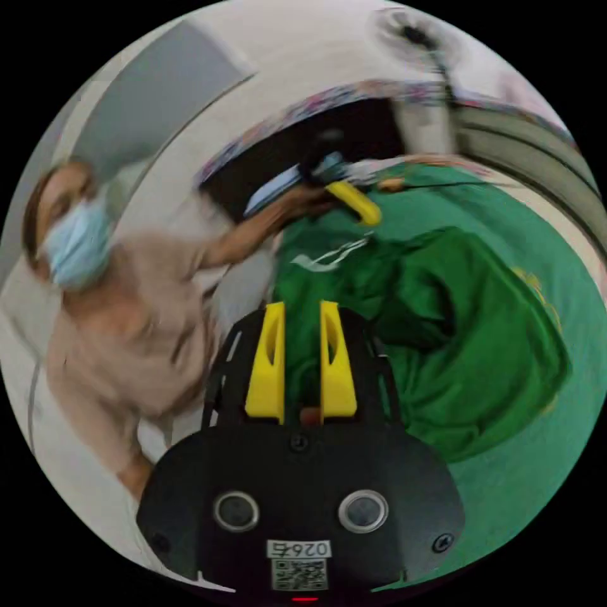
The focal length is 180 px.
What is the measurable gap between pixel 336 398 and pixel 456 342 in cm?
27.2

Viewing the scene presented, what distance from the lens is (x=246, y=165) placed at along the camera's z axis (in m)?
1.095

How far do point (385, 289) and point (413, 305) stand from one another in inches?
2.61

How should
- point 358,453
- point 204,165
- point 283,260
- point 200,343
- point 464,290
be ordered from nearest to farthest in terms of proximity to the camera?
point 358,453
point 464,290
point 200,343
point 283,260
point 204,165

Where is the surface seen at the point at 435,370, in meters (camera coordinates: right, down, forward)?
(0.193, 0.091, 0.215)

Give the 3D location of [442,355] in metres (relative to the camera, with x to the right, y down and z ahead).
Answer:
(0.210, 0.072, 0.221)

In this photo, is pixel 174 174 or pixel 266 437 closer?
pixel 266 437

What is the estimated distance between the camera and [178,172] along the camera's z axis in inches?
46.31

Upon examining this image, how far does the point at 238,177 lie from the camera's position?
1172mm

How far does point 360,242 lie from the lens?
468 millimetres

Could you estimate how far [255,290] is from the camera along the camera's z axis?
0.566 meters

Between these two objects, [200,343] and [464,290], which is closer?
[464,290]

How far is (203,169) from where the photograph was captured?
105.6cm

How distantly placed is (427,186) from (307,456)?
0.844 metres

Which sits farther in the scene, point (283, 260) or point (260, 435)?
point (283, 260)

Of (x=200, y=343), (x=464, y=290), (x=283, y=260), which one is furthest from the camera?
(x=283, y=260)

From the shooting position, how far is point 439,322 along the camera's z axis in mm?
253

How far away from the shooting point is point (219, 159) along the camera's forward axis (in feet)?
3.305

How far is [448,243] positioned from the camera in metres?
0.305

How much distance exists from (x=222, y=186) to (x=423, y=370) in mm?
1729

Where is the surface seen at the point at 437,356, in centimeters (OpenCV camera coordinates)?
(20.2, 7.3, 22.6)

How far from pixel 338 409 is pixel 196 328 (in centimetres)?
48.5

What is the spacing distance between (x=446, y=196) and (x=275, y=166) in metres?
1.237
